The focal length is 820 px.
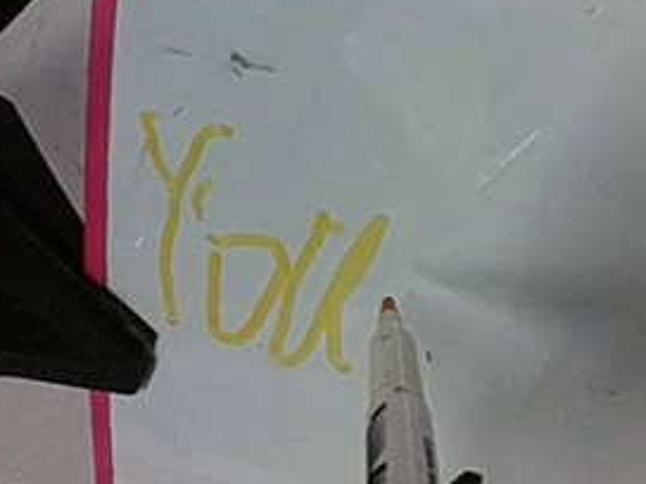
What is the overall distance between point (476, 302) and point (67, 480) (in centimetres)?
21.5

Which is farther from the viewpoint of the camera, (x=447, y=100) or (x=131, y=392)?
(x=131, y=392)

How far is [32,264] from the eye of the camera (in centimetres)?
19.7

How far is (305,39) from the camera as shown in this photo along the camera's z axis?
0.16 meters

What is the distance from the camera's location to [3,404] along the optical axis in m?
0.34

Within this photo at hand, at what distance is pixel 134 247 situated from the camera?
0.660 ft

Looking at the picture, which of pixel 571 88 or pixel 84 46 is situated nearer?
pixel 571 88

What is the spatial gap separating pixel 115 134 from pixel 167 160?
0.01 metres

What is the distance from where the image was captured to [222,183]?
0.606 ft

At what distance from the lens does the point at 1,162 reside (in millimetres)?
202

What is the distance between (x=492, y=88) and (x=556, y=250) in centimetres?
3.7

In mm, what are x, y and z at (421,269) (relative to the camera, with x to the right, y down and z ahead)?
(21, 6, 177)

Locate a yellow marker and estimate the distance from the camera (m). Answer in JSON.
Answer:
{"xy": [402, 456], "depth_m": 0.116}

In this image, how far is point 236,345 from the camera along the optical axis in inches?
7.99

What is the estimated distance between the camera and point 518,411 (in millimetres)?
184

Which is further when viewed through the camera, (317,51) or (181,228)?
(181,228)

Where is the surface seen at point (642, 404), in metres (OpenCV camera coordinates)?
(0.070, 0.038, 0.172)

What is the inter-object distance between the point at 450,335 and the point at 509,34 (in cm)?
6.9
